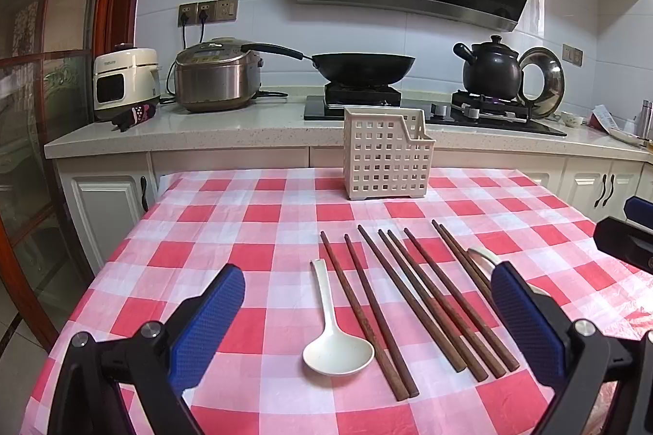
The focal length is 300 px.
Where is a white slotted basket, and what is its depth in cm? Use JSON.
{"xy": [389, 149], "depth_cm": 47.9}
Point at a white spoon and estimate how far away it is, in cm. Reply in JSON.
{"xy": [335, 352], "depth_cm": 21.6}
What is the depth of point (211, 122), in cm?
61.5
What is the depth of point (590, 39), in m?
1.22
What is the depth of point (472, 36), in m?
1.14
